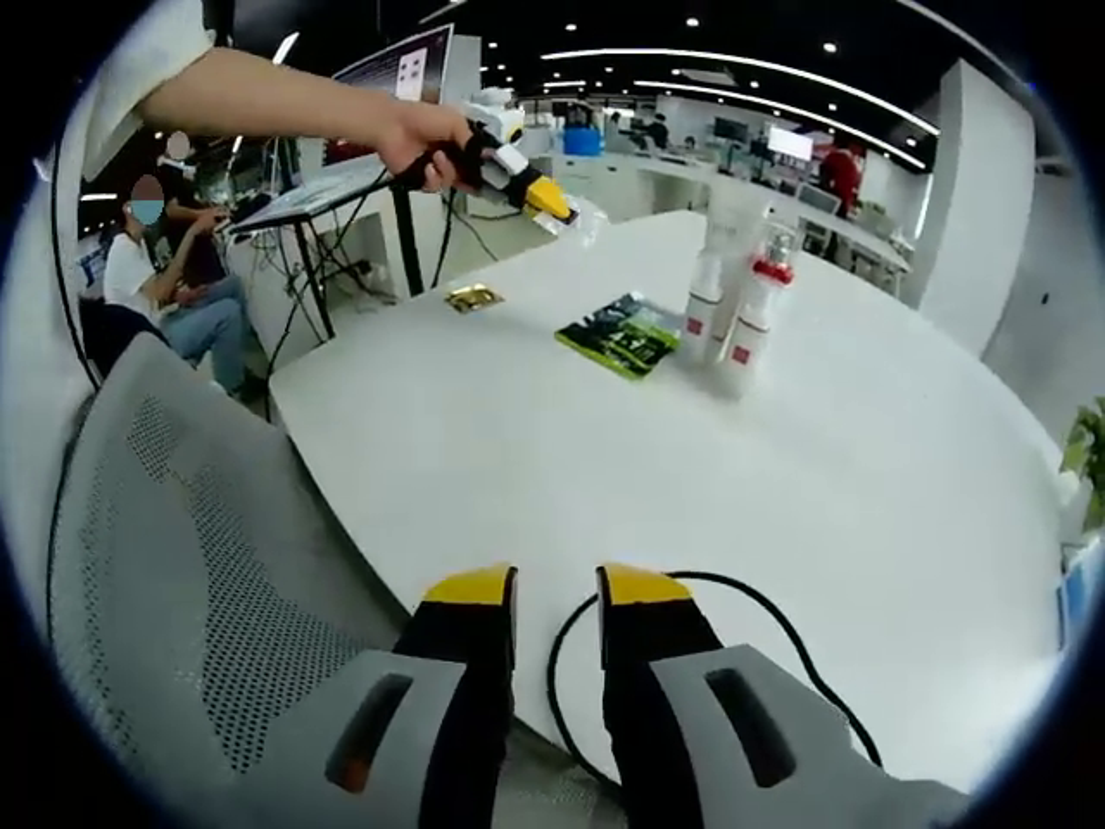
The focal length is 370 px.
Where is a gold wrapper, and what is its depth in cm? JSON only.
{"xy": [472, 297], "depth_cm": 45.4}
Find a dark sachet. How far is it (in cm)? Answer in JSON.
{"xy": [618, 334], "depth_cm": 38.6}
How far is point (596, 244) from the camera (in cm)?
62.6
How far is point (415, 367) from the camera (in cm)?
34.6
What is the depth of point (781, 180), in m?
3.306
